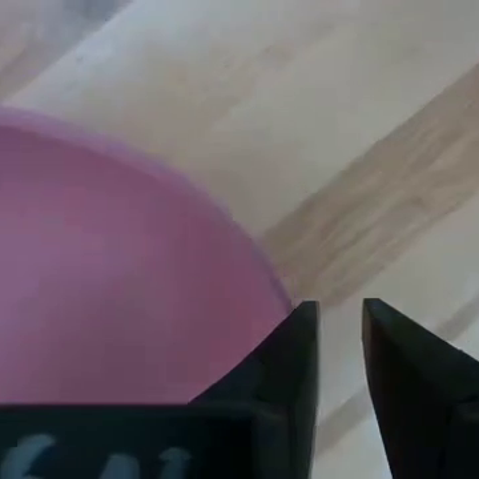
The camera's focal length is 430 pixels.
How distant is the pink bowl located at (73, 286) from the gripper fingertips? 9 cm
